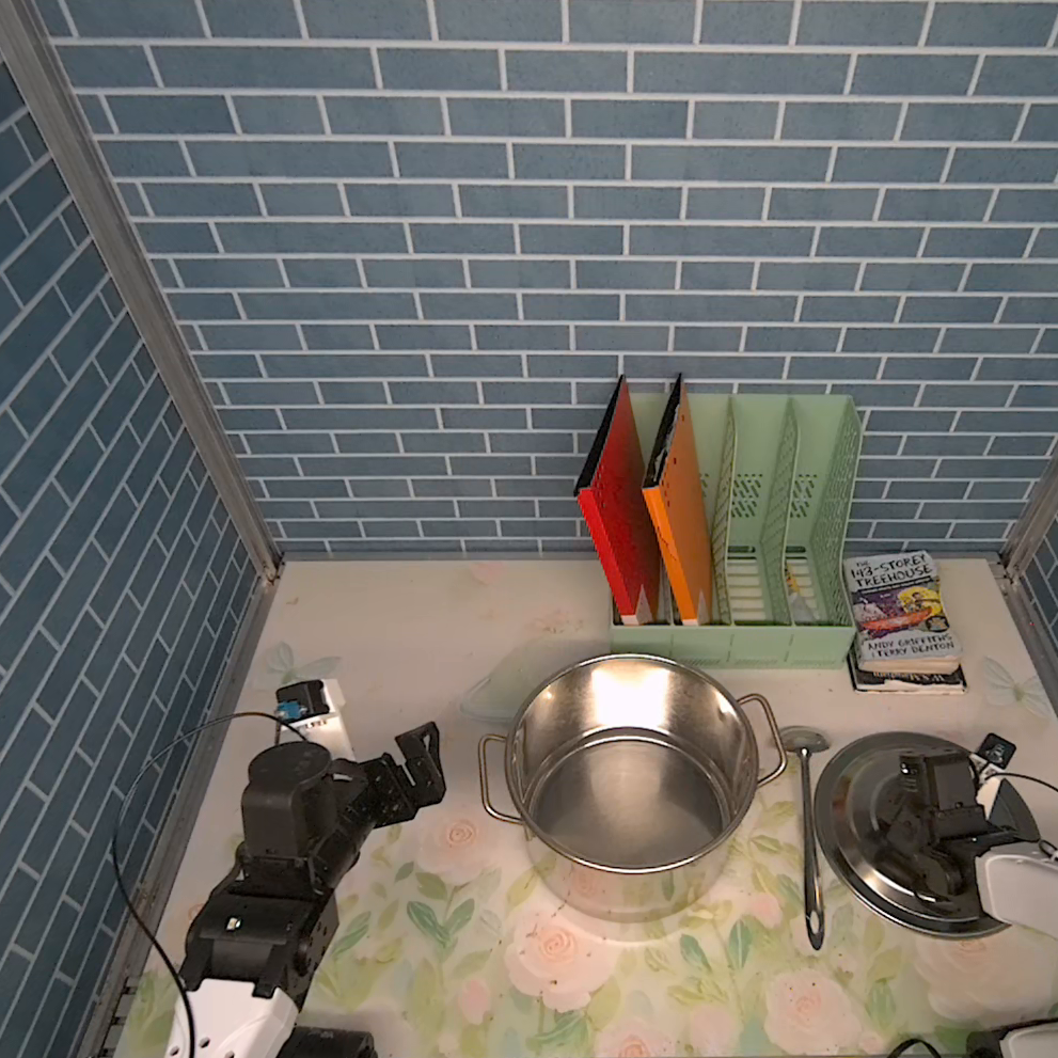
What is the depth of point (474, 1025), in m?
0.805
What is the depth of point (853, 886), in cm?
89.7
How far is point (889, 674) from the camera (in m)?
1.070
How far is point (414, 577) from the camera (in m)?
1.221
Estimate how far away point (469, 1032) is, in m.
0.802
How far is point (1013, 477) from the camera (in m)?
1.170
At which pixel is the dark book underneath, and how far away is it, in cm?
(953, 677), 106.8 cm
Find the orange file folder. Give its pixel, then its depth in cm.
(670, 484), 90.5 cm
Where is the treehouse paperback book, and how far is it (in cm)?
(902, 627), 108.6 cm
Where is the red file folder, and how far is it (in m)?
(611, 488), 0.902 m
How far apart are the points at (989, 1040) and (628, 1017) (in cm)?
34.1
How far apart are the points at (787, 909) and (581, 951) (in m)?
0.236
